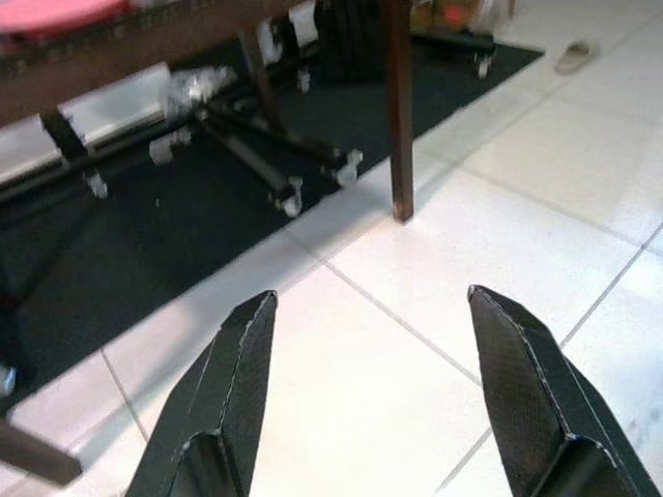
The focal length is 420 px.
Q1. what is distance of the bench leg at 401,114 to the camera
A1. Around 872 millimetres.

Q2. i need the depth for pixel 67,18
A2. Around 429 millimetres.

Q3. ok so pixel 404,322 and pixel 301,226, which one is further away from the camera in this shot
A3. Pixel 301,226.

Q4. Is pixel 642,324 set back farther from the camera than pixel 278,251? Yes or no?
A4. No.

